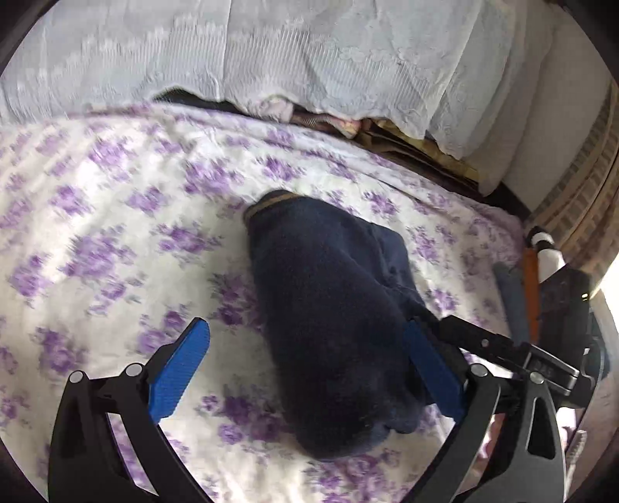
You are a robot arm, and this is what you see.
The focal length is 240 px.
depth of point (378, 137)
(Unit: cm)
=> 49.0 cm
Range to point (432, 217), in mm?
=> 386 mm
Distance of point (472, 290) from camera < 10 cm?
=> No
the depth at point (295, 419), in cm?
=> 11.6 cm
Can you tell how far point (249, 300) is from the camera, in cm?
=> 19.3 cm
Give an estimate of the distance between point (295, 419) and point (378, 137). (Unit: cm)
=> 55.3 cm
